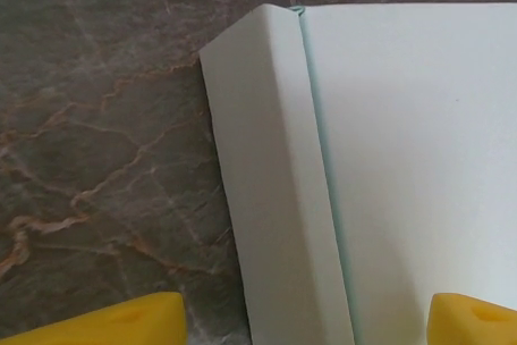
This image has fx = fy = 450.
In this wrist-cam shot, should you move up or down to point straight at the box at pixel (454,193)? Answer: up
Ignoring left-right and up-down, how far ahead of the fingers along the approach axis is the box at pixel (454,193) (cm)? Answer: 2.2
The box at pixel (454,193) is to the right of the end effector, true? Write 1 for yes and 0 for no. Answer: 1
